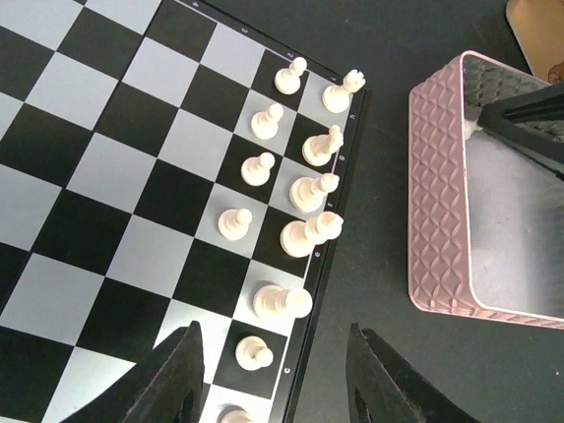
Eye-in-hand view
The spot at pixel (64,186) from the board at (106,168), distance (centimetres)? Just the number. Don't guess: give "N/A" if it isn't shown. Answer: 2.0
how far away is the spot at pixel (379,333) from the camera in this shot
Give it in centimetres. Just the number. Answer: 23.9
